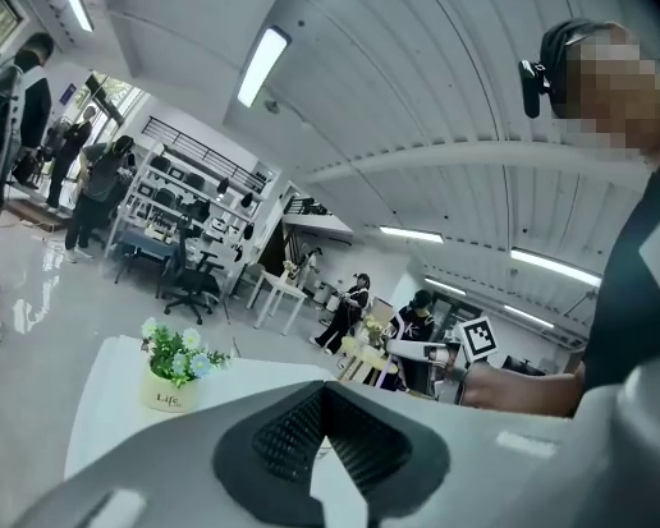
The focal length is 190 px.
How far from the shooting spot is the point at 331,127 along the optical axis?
2251mm

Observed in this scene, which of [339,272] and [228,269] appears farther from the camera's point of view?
[339,272]

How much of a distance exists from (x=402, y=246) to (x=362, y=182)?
215.9cm

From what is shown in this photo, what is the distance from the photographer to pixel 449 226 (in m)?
2.96

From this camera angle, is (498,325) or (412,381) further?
(498,325)

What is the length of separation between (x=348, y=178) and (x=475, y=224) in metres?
2.14

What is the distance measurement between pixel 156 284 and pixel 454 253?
16.954 ft

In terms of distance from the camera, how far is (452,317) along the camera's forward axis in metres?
4.48

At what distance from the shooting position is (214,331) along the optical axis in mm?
1902

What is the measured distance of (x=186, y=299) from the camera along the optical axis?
1.91 meters

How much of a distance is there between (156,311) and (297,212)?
4.35 metres

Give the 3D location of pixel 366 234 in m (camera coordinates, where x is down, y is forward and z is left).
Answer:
(-0.731, 4.745, -0.897)

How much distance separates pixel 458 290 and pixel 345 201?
3425 mm

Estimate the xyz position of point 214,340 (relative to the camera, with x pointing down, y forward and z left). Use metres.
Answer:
(0.796, 1.748, 1.228)

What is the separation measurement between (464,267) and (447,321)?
1.54 m

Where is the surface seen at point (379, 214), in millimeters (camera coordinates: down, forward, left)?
(-1041, 3941, -1016)

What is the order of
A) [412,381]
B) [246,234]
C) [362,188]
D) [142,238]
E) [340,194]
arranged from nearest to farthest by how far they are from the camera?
[412,381] → [142,238] → [246,234] → [362,188] → [340,194]

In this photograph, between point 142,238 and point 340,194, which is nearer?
point 142,238

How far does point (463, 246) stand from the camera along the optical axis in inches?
122.33

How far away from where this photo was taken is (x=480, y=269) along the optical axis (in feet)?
11.62

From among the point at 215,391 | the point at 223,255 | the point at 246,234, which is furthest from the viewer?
the point at 246,234

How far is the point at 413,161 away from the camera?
193.2 centimetres

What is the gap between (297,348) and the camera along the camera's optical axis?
268.1 centimetres
